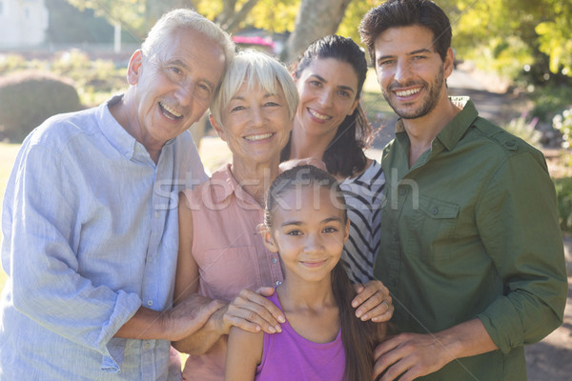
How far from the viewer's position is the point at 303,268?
2.29m

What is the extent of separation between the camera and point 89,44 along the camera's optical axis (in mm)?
38188

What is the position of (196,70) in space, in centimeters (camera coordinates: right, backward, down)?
(-42, -255, -57)

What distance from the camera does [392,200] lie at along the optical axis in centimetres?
274

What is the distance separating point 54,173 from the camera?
211 cm

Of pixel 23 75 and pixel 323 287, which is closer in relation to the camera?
pixel 323 287

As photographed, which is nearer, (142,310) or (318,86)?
(142,310)

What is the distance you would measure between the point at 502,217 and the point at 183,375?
63.7 inches

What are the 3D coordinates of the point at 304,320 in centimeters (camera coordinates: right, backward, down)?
(8, -229, 55)

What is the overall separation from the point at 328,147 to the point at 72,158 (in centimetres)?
176

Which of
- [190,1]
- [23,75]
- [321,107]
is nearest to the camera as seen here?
[321,107]

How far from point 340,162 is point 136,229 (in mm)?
1407

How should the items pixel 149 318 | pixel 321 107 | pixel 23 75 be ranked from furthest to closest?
pixel 23 75, pixel 321 107, pixel 149 318

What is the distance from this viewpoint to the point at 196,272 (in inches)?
101

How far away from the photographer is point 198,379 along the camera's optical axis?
2465 mm

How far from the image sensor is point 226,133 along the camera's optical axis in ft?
9.06

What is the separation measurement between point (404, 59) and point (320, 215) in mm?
949

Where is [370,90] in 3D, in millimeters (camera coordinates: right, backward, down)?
(4412, -28188, -5259)

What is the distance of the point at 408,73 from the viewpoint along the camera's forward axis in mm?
2646

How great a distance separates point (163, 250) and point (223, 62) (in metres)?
0.97

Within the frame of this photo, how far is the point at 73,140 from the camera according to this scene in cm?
222

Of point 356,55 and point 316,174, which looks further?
point 356,55

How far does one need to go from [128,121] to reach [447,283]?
167cm
